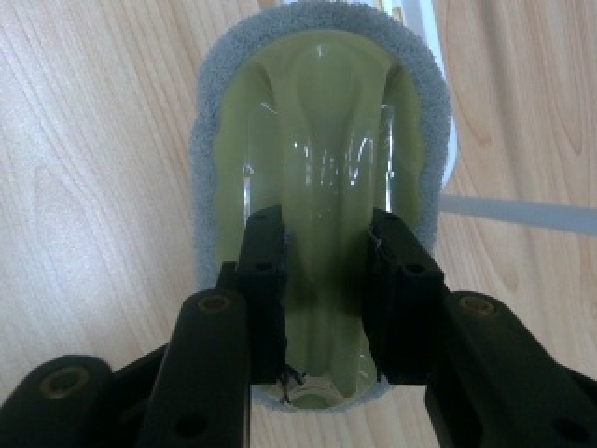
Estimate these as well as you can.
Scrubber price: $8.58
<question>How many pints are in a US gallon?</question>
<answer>8 pints</answer>
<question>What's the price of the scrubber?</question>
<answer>$8.58</answer>
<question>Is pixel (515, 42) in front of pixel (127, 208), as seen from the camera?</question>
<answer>no</answer>
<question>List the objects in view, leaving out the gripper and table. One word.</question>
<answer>Scrubber</answer>
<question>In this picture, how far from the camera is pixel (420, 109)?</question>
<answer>Approximately 113 mm.</answer>
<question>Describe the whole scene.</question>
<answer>Two black gripper fingers reach in from the bottom and hold the handle of a shiny green scrubber with a grey spongy pad. Below it is a light wood-grain surface. A white object is partly hidden behind the scrubber, and a pale strip extends to the right.</answer>
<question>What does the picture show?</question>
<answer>A black robotic gripper is holding a translucent green scrubber with a grey sponge-like edge above a wooden surface.</answer>
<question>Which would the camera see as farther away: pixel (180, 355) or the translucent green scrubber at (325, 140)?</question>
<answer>The translucent green scrubber at (325, 140), I'd say.</answer>
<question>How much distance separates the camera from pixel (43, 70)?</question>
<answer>Somewhere near 168 mm.</answer>
